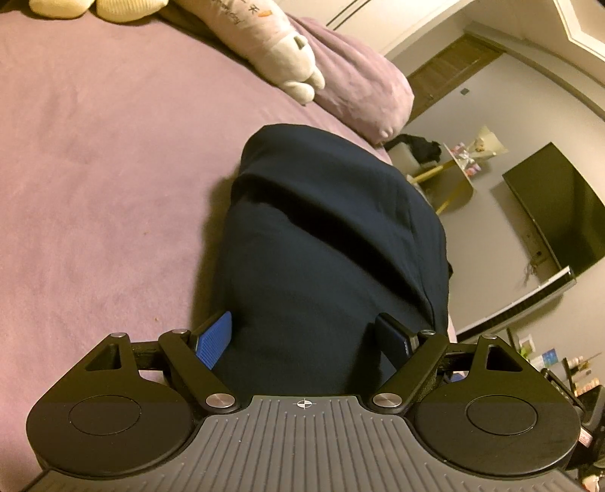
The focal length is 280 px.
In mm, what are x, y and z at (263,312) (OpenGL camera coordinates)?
(-20, -31, -137)

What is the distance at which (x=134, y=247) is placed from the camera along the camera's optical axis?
0.183 metres

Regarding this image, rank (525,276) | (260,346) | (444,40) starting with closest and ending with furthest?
(260,346)
(525,276)
(444,40)

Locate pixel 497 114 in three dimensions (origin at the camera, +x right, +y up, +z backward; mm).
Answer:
(1788, 1243, -1926)

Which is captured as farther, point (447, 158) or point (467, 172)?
point (447, 158)

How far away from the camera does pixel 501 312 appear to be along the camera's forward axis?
50.05 inches

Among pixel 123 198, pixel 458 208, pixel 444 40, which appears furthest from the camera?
pixel 444 40

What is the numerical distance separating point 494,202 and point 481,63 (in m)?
1.905

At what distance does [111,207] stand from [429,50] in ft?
13.533

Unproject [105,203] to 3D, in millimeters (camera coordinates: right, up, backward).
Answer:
(-154, 36, -179)

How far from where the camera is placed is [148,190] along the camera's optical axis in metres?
0.216

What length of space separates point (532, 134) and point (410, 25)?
130.0 centimetres

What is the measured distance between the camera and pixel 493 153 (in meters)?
1.682

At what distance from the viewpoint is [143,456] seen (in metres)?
0.038

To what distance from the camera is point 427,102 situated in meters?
2.717

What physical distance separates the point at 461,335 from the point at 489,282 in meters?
0.512

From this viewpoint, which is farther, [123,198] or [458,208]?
[458,208]

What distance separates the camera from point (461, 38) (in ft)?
8.345

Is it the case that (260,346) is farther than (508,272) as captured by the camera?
No

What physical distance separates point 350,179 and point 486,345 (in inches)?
5.07

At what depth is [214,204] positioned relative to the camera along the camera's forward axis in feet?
0.867

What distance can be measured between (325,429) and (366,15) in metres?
2.212

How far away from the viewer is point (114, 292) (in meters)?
0.156
